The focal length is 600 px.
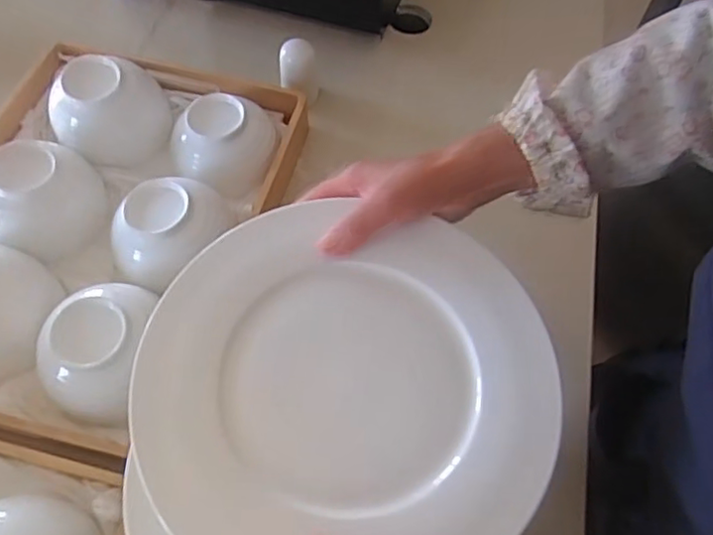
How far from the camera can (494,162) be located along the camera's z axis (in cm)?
40.3

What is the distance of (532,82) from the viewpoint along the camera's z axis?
0.403m

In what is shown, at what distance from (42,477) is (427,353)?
33.5 centimetres

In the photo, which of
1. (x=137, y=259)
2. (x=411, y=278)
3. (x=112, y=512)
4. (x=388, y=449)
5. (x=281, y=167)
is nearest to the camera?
(x=388, y=449)

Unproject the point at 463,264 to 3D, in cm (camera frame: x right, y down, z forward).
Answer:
(7.3, -0.2, 40.7)

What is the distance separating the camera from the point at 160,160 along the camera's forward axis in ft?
2.200

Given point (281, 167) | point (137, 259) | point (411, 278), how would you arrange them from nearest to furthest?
1. point (411, 278)
2. point (137, 259)
3. point (281, 167)

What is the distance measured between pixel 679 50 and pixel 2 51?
0.831 metres

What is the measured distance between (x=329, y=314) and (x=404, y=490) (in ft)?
0.394

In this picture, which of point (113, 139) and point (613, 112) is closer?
point (613, 112)

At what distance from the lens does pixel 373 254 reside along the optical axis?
0.410 metres

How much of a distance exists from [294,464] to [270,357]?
6.9 centimetres

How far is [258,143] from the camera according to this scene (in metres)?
0.632

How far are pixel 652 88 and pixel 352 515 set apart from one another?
0.322 metres

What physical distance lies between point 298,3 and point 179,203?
39.1cm

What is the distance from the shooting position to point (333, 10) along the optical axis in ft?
2.649

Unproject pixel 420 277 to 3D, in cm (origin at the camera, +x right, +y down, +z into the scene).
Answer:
(4.3, 0.7, 40.4)

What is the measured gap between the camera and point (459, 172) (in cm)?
40.0

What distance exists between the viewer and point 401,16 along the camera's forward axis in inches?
31.97

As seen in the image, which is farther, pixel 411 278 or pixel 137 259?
pixel 137 259

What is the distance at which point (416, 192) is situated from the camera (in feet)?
1.303

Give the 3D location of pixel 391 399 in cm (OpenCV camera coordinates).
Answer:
(2.2, 8.2, 37.3)

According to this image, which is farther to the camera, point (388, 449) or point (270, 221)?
point (270, 221)
